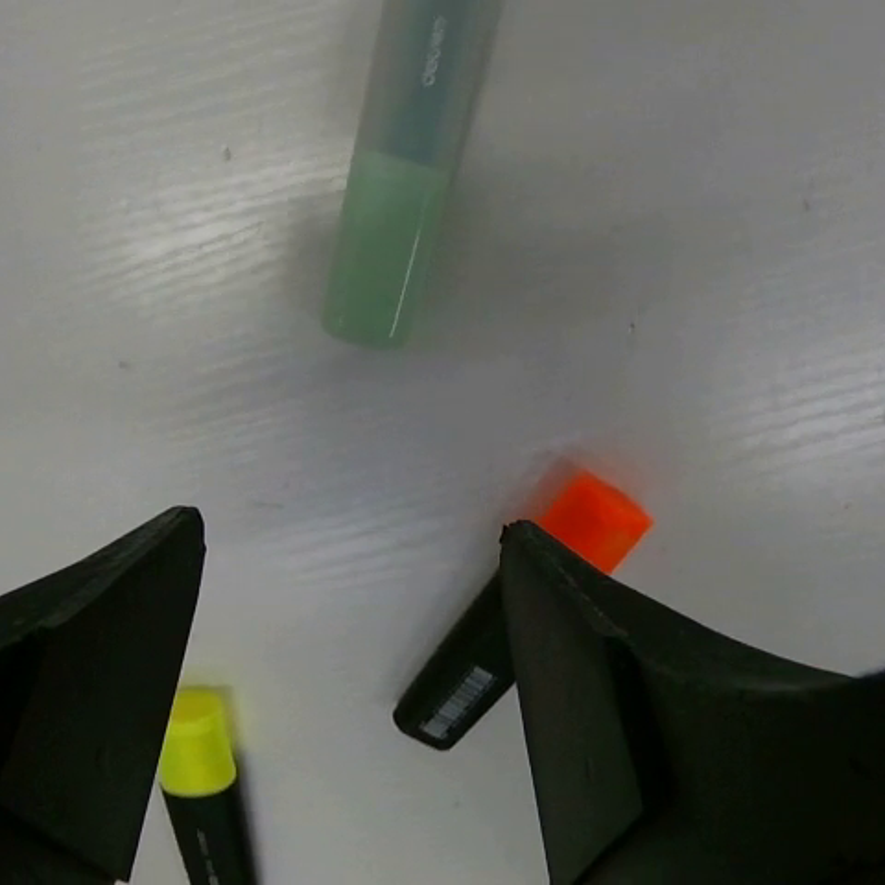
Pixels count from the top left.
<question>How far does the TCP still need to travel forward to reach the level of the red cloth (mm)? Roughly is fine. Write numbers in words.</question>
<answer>can't see any red cloth</answer>
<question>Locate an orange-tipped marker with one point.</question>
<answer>(x=596, y=517)</answer>
